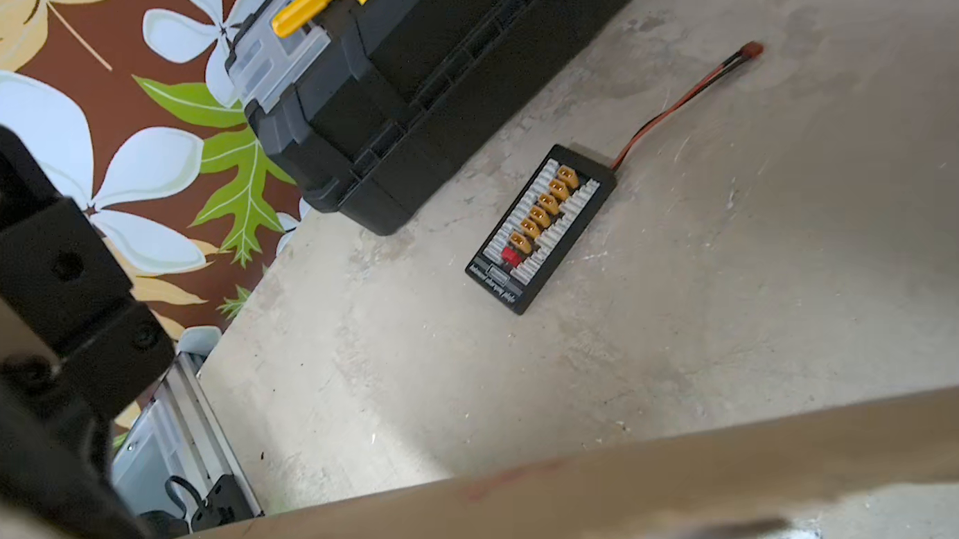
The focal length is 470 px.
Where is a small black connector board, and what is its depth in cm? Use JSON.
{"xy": [550, 213], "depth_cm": 42.1}
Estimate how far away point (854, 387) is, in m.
0.293
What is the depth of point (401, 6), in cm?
36.5
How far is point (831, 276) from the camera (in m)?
0.317
